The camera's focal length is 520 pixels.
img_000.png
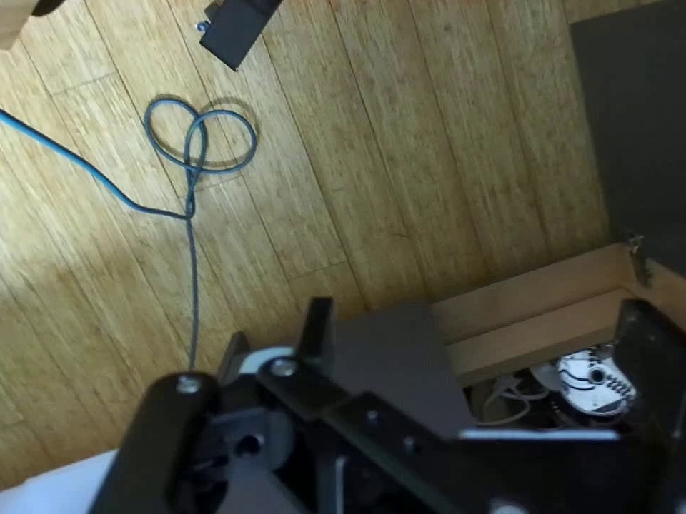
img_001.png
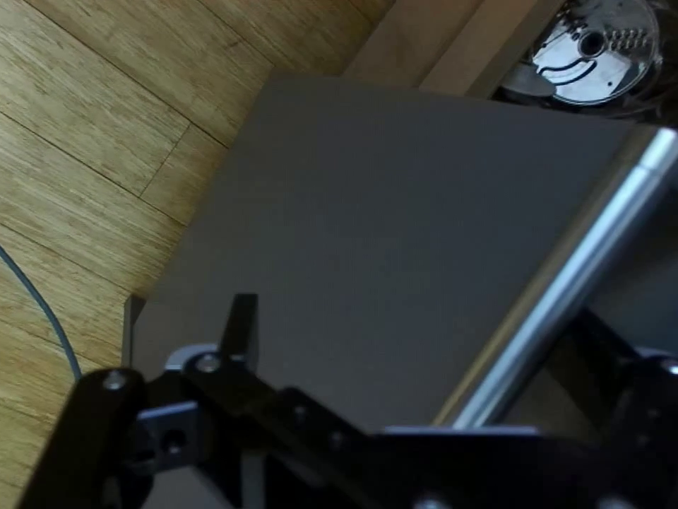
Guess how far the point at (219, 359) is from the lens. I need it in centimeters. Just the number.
11.5
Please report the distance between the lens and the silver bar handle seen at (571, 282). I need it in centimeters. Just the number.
13.9
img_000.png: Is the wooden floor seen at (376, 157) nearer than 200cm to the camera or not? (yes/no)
Yes
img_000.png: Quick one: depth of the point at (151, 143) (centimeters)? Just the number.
104.7
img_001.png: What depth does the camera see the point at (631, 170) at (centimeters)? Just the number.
13.6
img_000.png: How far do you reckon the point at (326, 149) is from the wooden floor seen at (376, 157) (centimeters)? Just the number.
10.2
